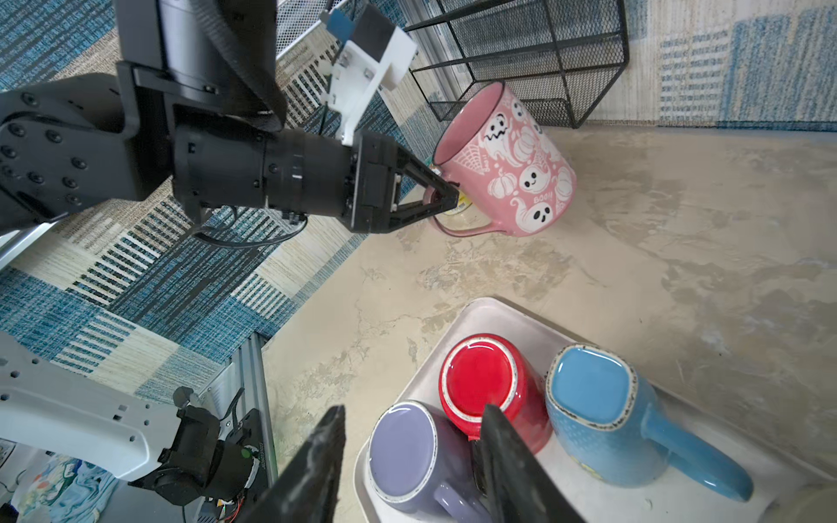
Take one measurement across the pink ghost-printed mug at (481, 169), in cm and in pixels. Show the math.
Actual size ≈ 13.2 cm
Edge pixels: (448, 127), (532, 234)
Apparent size = sqrt((532 - 448)^2 + (234 - 127)^2) = 136 px
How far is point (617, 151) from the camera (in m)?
0.43
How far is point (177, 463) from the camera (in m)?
0.34
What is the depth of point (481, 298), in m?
0.40
